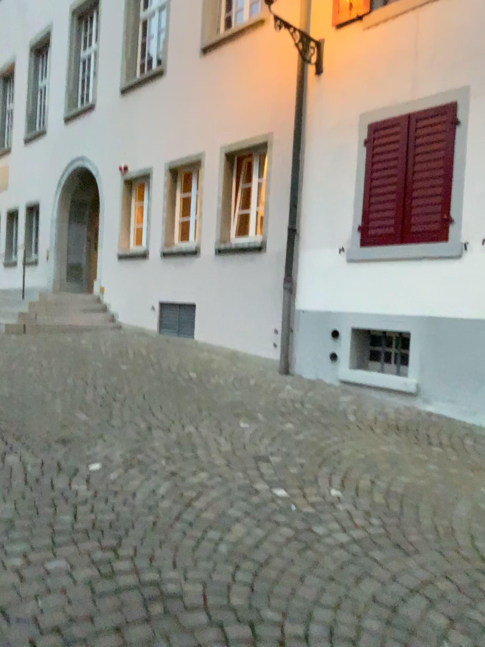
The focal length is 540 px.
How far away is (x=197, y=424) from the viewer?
474cm

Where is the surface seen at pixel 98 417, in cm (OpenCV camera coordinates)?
(-128, 90, 481)

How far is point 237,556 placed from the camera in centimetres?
257

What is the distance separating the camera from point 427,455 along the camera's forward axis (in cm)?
431

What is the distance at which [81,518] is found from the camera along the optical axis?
2.83 m

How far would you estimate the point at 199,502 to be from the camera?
3.15 m

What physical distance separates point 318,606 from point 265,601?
0.72 feet

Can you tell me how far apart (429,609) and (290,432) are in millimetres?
2484

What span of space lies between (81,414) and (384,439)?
271 cm

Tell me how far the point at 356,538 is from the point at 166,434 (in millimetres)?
2008

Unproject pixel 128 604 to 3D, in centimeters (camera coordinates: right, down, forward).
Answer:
(-45, 114, 212)

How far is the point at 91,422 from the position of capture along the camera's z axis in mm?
4637

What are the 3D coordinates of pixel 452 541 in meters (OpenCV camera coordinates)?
(1.14, 1.21, 2.89)

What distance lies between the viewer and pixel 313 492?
3434 millimetres

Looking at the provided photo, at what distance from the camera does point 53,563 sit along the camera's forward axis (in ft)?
7.75

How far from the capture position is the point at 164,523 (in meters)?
2.85
